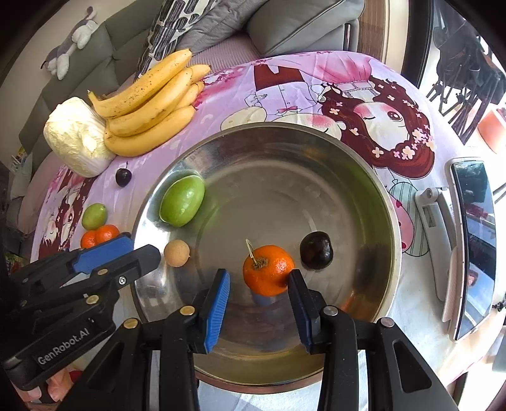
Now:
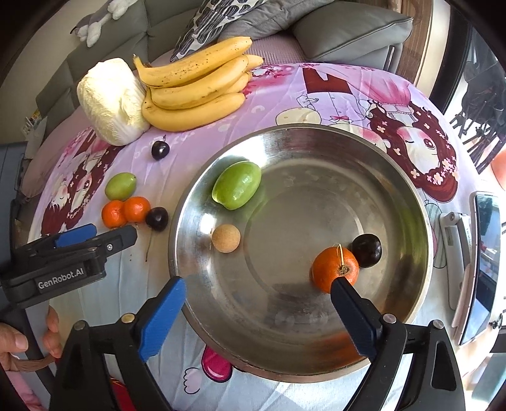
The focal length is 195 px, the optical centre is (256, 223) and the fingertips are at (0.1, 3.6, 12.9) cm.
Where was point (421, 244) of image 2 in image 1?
[384, 233]
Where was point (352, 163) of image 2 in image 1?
[299, 156]
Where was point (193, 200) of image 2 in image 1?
[145, 222]
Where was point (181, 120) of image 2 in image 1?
[138, 144]
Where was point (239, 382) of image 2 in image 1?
[207, 390]
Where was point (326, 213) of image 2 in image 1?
[274, 214]
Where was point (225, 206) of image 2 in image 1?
[171, 224]
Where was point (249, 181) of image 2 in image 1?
[191, 196]
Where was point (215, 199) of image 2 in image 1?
[161, 218]
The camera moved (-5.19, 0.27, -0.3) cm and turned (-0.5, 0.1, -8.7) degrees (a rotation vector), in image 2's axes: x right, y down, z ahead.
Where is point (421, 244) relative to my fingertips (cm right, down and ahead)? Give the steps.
Match in image 1: (384, 233)
Lens distortion: too large to triangulate
Estimated depth ≈ 12.6 cm
Right of the camera ≈ 14.6 cm
Down from the camera ≈ 1.9 cm
Offset = (right, down, depth) − fingertips = (14.6, 1.9, 12.6) − (0.1, 3.6, 12.9) = (14.5, -1.7, -0.3) cm
Between the fingers? no
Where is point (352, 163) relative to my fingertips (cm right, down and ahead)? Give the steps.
Match in image 1: (299, 156)
Lens distortion: too large to triangulate
Estimated depth ≈ 18.3 cm
Right of the camera ≈ 10.3 cm
Down from the camera ≈ -6.4 cm
Offset = (right, down, depth) − fingertips = (10.3, -6.4, 18.3) − (0.1, 3.6, 12.9) = (10.2, -10.0, 5.4) cm
Between the fingers? no
